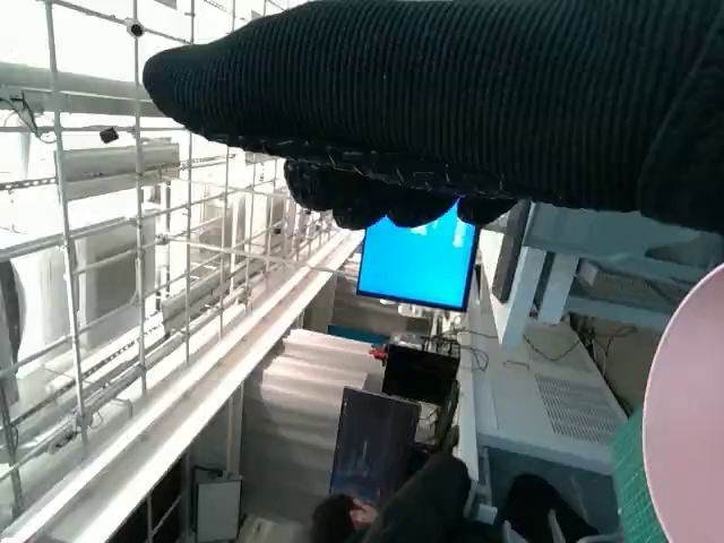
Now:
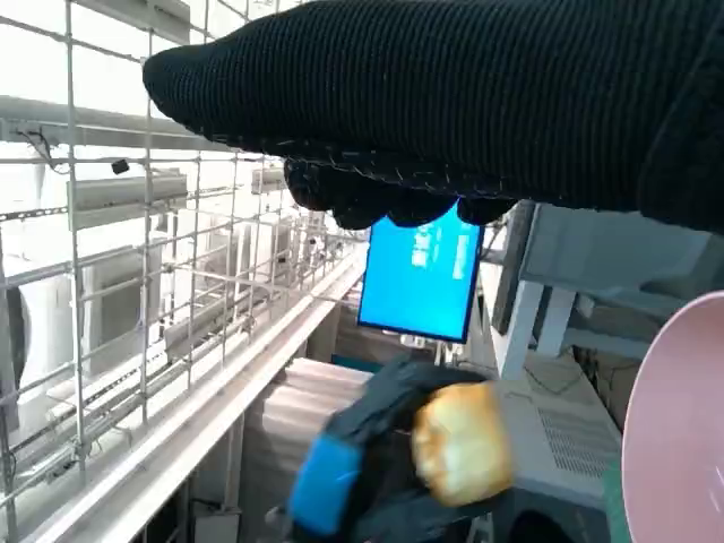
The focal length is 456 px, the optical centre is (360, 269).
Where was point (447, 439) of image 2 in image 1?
moved
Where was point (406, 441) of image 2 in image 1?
moved
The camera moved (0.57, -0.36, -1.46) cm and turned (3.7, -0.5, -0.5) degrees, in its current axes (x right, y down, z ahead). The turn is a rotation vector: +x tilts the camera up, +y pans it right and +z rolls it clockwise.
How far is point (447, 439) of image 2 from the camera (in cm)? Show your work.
Match in image 1: it moved, so can't triangulate
Depth by eye ≈ 18.4 cm
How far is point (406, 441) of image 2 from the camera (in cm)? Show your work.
Match in image 1: it moved, so can't triangulate
Depth by eye ≈ 20.4 cm
